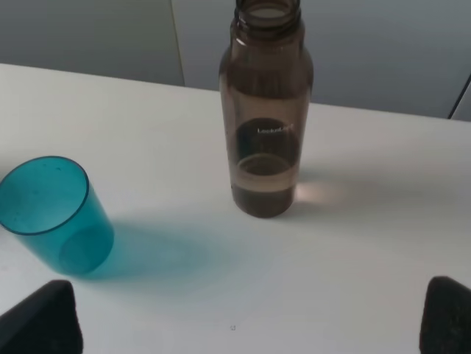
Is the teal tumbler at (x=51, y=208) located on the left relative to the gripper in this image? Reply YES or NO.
YES

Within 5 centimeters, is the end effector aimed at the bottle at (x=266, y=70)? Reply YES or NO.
YES

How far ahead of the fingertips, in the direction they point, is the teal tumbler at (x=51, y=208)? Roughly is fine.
27 centimeters

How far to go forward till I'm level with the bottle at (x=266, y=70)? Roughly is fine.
20 centimeters

